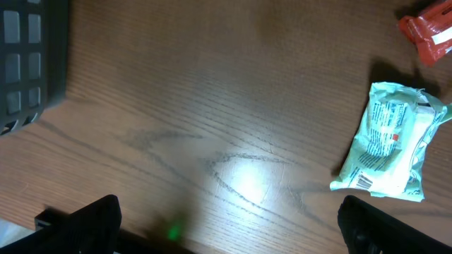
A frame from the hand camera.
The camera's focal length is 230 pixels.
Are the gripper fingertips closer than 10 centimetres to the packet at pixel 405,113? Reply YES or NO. NO
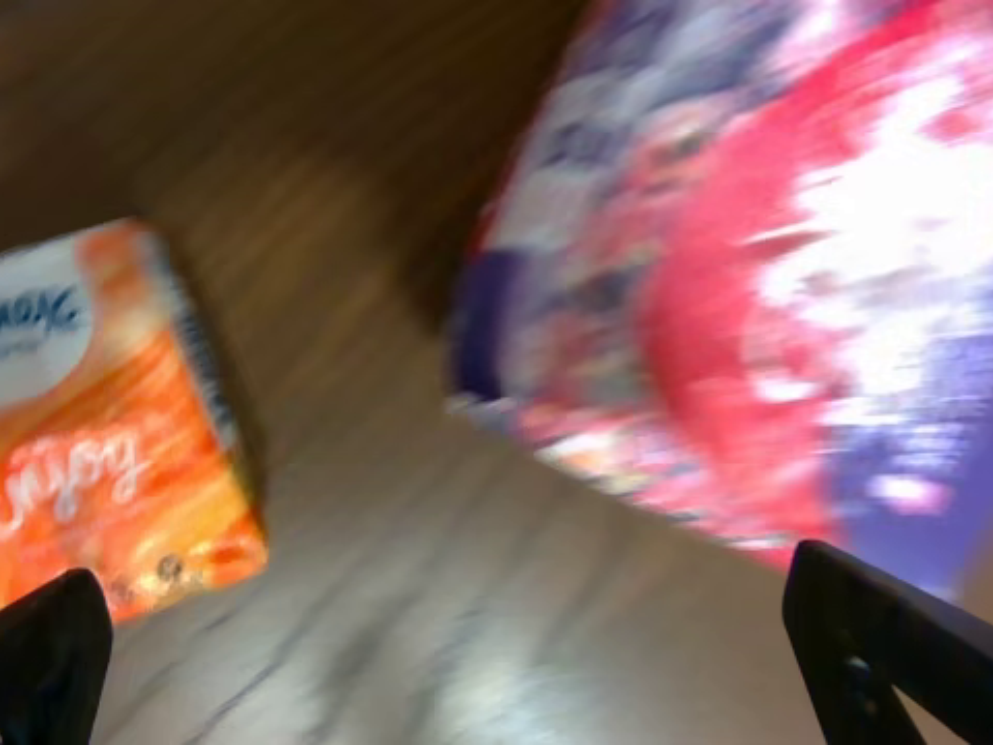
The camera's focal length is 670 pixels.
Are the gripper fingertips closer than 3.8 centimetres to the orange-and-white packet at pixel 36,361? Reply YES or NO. NO
